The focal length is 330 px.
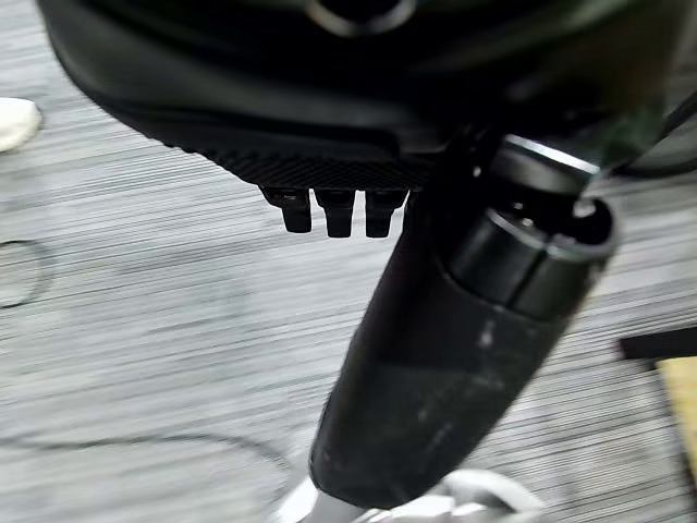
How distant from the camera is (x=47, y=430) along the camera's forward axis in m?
0.53

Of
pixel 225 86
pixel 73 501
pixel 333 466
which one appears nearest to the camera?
pixel 225 86

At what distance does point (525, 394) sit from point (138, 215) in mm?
816

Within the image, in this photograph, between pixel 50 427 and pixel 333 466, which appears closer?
pixel 333 466

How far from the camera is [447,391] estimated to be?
0.07 meters

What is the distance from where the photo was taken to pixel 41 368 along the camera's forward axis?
0.56m

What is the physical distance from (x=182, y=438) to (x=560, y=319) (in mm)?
643

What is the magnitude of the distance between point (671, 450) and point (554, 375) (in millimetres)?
234

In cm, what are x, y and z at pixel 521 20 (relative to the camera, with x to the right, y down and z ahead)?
(1.8, -2.9, 3.8)

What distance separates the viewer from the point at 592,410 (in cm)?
59.2

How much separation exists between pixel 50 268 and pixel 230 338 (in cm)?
36.6

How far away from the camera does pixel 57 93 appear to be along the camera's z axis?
746 mm

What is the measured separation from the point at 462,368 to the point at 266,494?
1.954 feet

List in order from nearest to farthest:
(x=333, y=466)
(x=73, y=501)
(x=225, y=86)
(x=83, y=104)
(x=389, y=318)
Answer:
1. (x=225, y=86)
2. (x=389, y=318)
3. (x=333, y=466)
4. (x=73, y=501)
5. (x=83, y=104)

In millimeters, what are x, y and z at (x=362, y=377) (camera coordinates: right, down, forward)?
(-1, 25, 77)

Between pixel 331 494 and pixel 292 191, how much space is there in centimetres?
10.1

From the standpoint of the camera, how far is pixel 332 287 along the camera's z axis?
0.64 m

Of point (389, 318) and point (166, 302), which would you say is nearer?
point (389, 318)

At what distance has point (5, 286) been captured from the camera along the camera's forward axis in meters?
0.59

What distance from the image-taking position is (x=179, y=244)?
0.65m

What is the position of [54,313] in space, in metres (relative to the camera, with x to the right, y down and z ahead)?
(-0.554, 0.073, 0.587)

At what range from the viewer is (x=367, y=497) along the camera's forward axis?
0.10 meters
